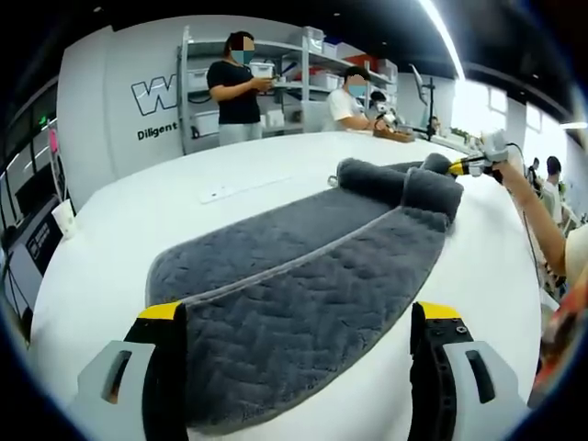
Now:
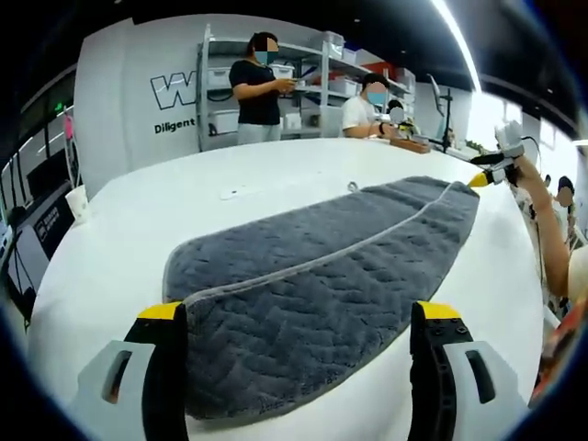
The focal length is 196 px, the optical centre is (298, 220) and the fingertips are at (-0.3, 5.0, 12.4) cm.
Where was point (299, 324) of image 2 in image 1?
[278, 329]
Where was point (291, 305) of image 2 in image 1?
[269, 309]
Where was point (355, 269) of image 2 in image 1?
[334, 268]
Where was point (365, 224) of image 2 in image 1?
[345, 219]
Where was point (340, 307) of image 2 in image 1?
[319, 309]
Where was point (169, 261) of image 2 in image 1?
[151, 271]
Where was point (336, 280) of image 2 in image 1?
[315, 281]
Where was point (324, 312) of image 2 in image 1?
[303, 315]
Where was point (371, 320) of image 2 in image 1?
[352, 321]
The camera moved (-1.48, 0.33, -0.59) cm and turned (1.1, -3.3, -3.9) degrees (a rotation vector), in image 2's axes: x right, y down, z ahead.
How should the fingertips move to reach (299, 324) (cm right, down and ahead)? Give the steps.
Same point in image 1: (278, 329)
Lens distortion: too large to triangulate
Depth by eye: about 13.5 cm
Right of the camera: about 0.1 cm
Down from the camera: about 8.0 cm
Offset = (right, down, depth) - fingertips = (0.1, 8.0, 13.5) - (-0.3, 5.0, 12.4) = (0.4, 3.0, 1.1) cm
If I closed now, would that point be between the fingertips? no
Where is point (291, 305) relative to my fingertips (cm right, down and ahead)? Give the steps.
Same point in image 1: (269, 309)
Lens distortion: too large to triangulate
Depth by eye: about 15.2 cm
Right of the camera: about -0.6 cm
Down from the camera: about 7.1 cm
Offset = (right, down, depth) - fingertips = (-0.6, 7.1, 15.2) - (-0.3, 5.0, 12.4) = (-0.3, 2.1, 2.8) cm
If I closed now, would that point be between the fingertips? no
